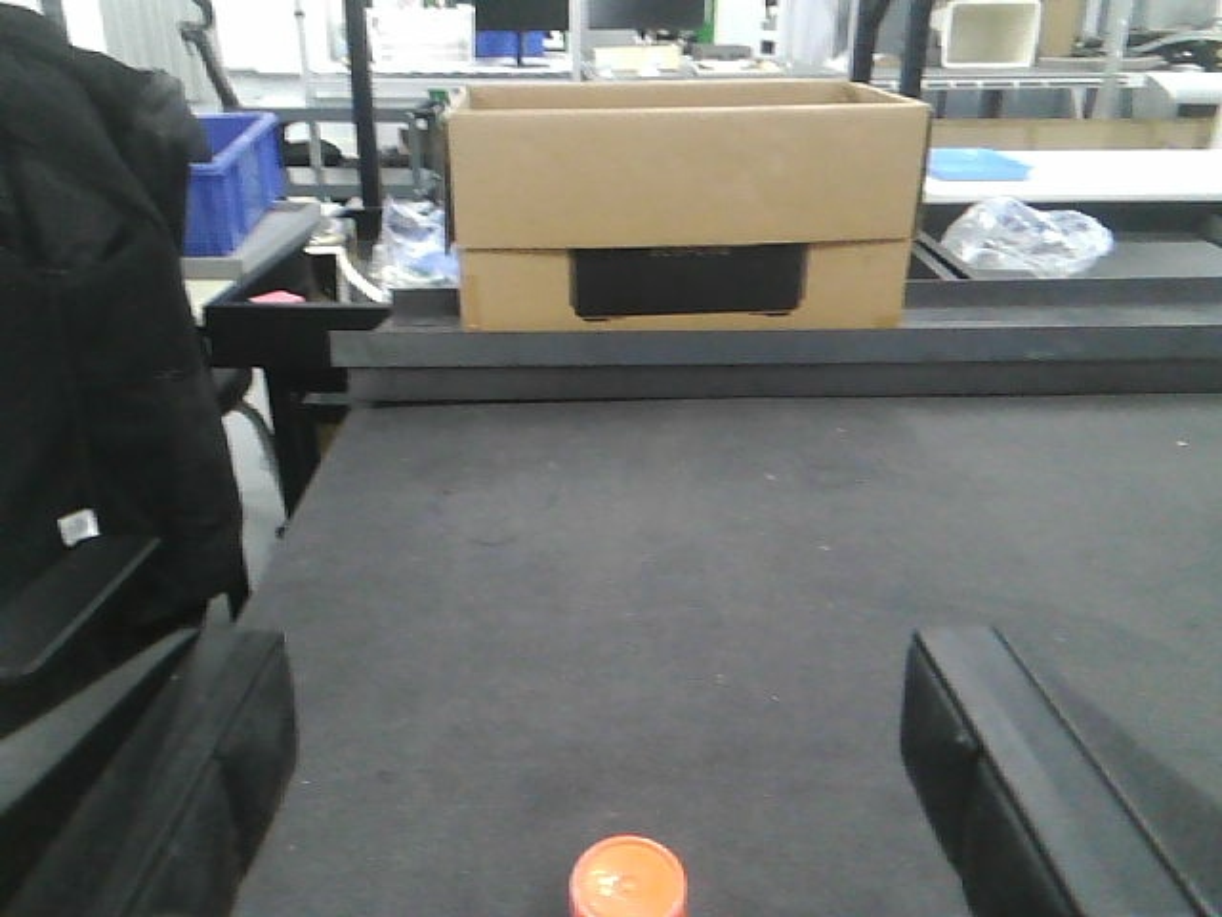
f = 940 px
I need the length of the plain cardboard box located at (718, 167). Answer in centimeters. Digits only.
44.3
